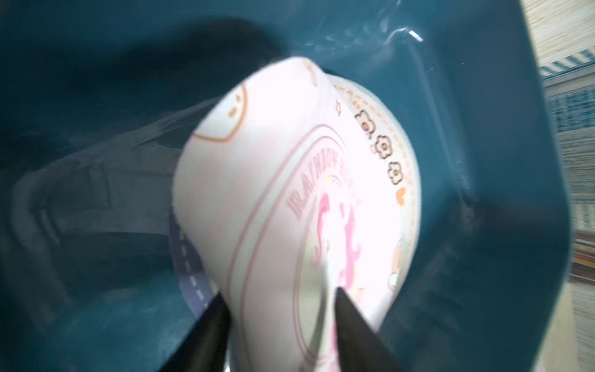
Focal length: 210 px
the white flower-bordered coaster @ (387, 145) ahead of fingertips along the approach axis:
9.3cm
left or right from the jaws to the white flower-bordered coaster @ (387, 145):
right
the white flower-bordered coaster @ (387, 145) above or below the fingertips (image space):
above
